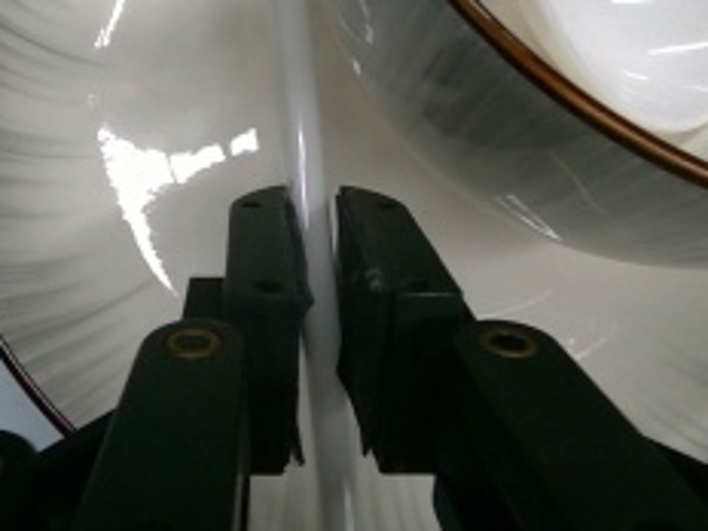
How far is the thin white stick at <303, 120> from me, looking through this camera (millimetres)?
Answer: 106 mm
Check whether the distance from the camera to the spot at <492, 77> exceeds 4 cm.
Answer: yes
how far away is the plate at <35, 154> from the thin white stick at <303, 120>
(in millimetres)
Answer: 46 mm
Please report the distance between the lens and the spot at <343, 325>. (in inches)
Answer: 3.7 in
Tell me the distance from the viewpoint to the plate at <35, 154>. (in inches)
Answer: 4.2 in
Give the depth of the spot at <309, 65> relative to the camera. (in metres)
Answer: 0.109 m
